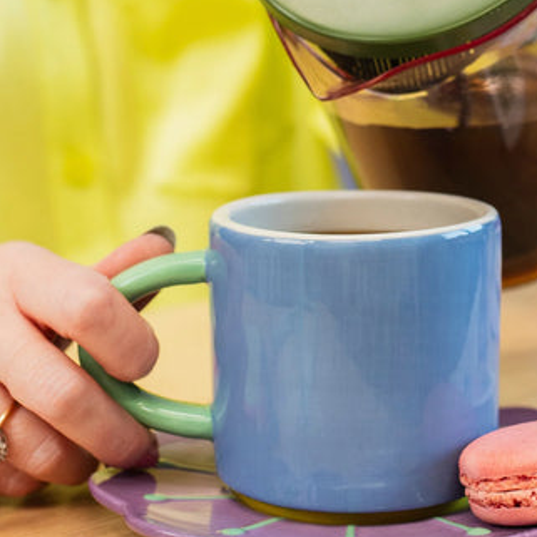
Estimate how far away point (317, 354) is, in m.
0.364
